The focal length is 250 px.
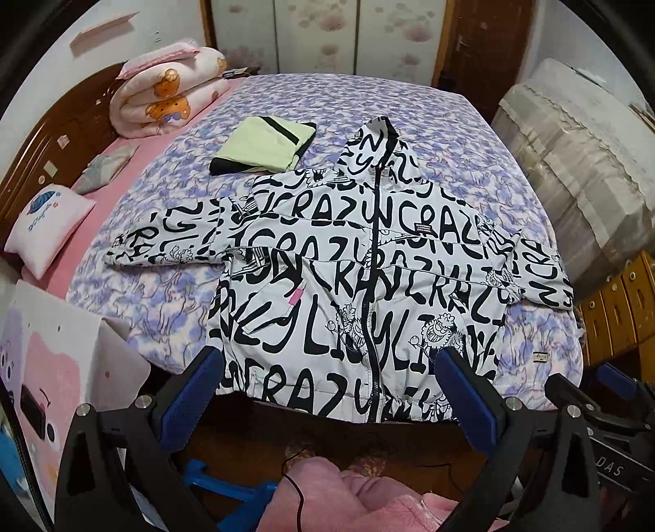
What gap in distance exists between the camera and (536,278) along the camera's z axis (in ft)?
1.560

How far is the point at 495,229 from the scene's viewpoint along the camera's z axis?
0.551m

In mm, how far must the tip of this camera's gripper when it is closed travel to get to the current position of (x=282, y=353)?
300

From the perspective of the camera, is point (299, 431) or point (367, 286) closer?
point (367, 286)

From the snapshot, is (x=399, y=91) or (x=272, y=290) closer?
(x=272, y=290)

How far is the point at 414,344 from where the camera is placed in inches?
16.51

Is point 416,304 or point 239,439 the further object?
point 239,439

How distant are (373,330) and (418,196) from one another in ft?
1.283

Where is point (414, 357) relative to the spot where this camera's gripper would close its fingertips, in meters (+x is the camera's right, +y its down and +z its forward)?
(0.155, 0.102, 0.277)

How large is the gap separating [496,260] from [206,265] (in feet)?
2.152

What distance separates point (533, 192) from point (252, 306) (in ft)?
3.232

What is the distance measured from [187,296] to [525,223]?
0.938 meters

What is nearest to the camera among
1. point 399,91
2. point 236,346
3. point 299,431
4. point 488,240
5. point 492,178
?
point 236,346

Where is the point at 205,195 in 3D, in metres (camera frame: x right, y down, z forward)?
(-0.343, -0.236, 0.634)

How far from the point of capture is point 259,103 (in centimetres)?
100.6

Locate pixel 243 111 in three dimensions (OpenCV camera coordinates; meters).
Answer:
(-0.385, -0.781, 0.946)

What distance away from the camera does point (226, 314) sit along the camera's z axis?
0.430m

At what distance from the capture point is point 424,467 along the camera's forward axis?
757 mm

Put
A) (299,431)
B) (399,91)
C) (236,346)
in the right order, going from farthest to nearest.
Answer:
1. (399,91)
2. (299,431)
3. (236,346)

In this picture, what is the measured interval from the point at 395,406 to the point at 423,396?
0.057 meters

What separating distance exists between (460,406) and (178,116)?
1407 millimetres

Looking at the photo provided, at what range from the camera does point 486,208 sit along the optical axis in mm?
609

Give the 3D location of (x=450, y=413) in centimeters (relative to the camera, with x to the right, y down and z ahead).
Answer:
(22.4, 24.2, 36.8)

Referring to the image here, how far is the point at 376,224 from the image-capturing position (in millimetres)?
568

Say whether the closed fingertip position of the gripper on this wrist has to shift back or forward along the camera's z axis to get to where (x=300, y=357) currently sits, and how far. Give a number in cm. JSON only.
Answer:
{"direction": "forward", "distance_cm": 27.6}

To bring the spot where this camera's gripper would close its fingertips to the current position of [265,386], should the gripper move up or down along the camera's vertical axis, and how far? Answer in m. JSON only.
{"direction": "down", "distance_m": 0.150}

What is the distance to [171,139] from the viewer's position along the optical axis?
34.35 inches
